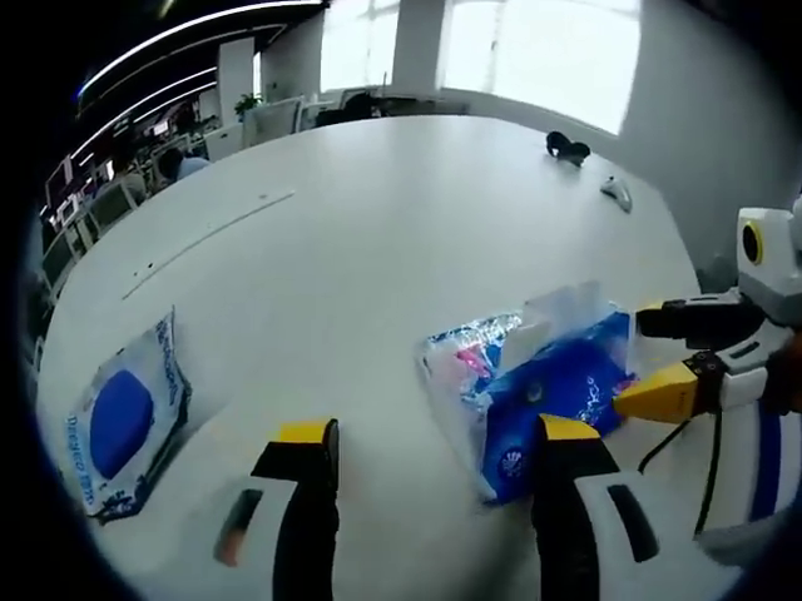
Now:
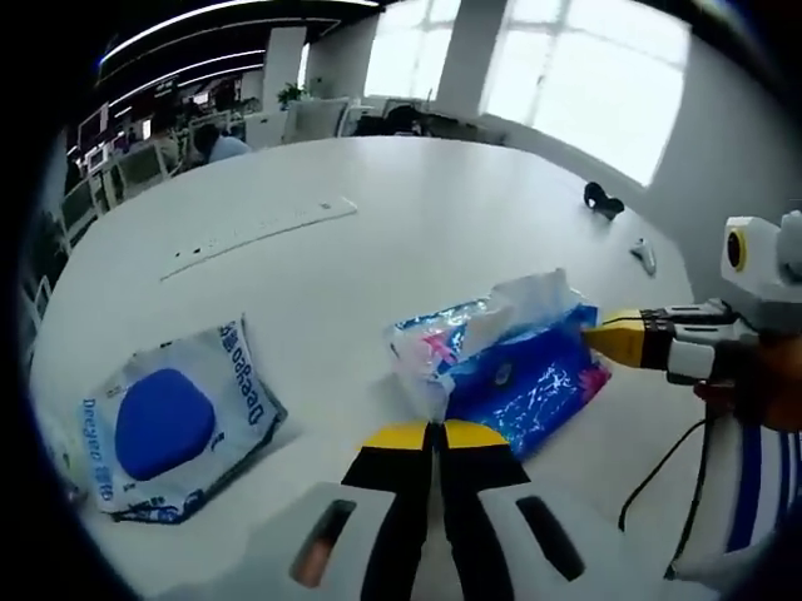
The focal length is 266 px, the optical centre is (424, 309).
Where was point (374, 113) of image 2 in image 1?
[332, 107]
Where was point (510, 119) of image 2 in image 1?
[468, 89]
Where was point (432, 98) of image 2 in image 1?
[388, 82]
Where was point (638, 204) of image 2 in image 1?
[607, 151]
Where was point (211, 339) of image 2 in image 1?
[150, 336]
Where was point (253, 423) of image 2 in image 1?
[172, 403]
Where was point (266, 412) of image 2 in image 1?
[178, 389]
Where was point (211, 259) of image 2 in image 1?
[162, 269]
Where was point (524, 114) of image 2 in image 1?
[482, 82]
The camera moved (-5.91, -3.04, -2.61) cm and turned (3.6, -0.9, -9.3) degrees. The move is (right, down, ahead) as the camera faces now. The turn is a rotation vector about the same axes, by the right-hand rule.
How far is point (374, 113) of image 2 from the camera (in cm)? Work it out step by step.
In image 1: (332, 107)
Lens distortion: too large to triangulate
Depth ≈ 240.8 cm
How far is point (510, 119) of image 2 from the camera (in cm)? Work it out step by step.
In image 1: (468, 89)
Lens distortion: too large to triangulate
Depth ≈ 196.8 cm
